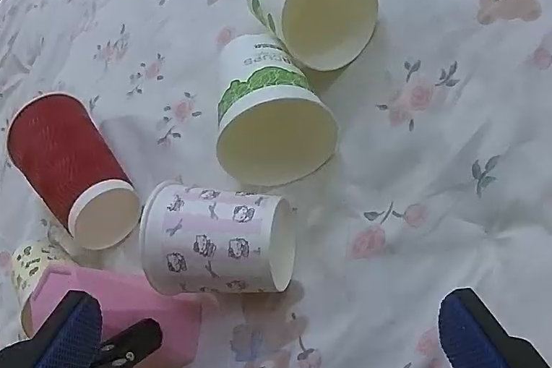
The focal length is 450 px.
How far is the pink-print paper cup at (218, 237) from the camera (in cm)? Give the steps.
True size ≈ 5.5 cm
Edges: (218, 190), (218, 291)
Size in pixels = 291 - 190 = 101 px
Distance = focal length · true size / size in pixels = 450 · 5.5 / 101 = 24.5 cm
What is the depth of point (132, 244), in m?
0.331
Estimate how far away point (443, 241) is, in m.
0.215
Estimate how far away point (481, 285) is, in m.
0.197
